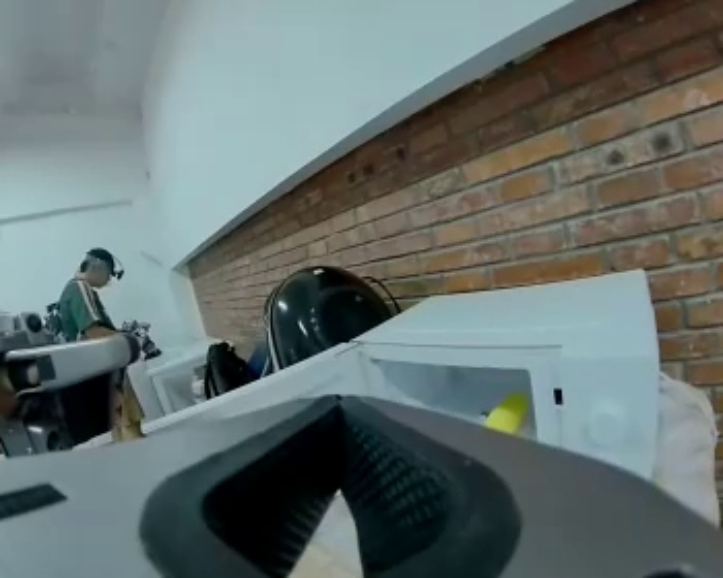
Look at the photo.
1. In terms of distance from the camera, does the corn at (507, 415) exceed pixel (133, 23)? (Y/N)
N
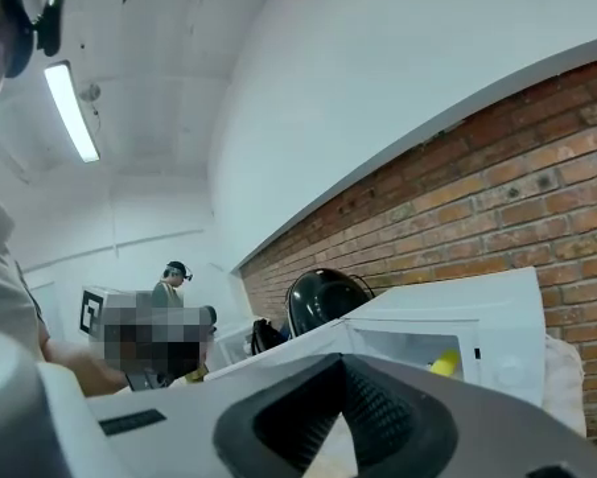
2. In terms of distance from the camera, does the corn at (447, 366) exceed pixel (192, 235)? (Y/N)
N
